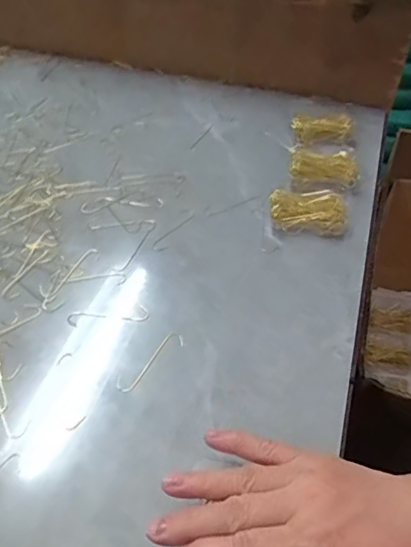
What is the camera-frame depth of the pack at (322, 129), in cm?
60.2
